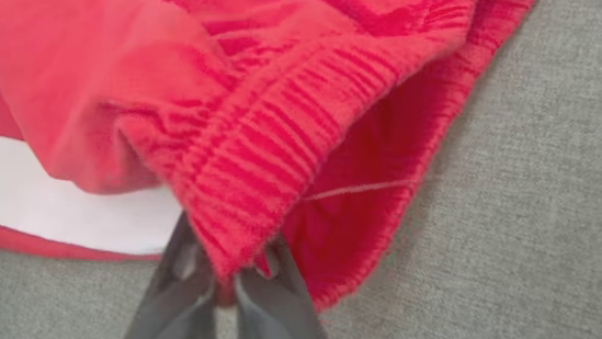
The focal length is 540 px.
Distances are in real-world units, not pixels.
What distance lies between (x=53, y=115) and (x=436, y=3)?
117 mm

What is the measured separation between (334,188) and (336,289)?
28 millimetres

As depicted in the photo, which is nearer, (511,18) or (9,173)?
(511,18)

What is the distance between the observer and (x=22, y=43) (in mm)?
172

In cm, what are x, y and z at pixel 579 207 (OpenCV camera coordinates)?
(6.8, 0.9, 14.0)

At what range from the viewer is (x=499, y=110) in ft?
0.51

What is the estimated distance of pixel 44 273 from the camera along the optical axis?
0.651 feet

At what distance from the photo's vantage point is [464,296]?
0.14 meters

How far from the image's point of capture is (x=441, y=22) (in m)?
0.15

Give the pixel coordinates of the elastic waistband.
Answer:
[301,122]

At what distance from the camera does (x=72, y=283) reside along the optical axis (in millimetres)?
191

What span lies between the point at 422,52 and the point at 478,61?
27mm

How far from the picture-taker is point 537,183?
5.72 inches

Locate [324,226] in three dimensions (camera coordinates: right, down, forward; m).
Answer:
(0.006, 0.016, 0.154)

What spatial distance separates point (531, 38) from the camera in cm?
16.0

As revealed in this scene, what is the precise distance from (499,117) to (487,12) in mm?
32

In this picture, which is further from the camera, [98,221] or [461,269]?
[98,221]

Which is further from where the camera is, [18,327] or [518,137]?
[18,327]
